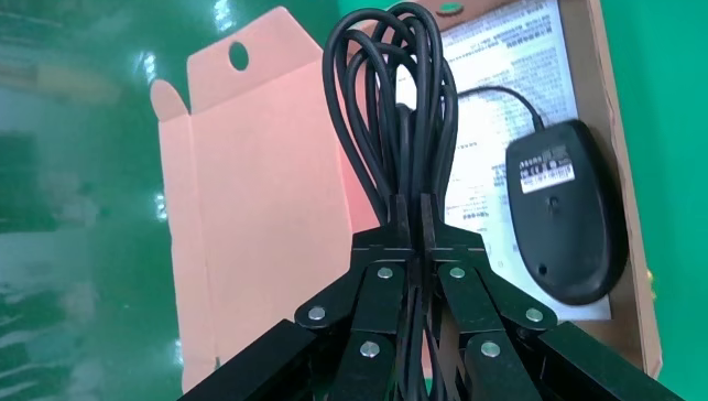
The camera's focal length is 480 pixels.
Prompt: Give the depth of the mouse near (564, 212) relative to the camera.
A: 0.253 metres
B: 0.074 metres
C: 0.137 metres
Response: A

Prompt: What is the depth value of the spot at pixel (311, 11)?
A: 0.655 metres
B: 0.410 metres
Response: B

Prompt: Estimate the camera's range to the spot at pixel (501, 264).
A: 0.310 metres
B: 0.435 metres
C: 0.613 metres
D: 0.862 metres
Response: A

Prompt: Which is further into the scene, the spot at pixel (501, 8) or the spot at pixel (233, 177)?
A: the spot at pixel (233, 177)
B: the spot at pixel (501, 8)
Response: A

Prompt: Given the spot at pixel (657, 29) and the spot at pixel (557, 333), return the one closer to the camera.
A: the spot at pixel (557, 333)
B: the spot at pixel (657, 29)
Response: A

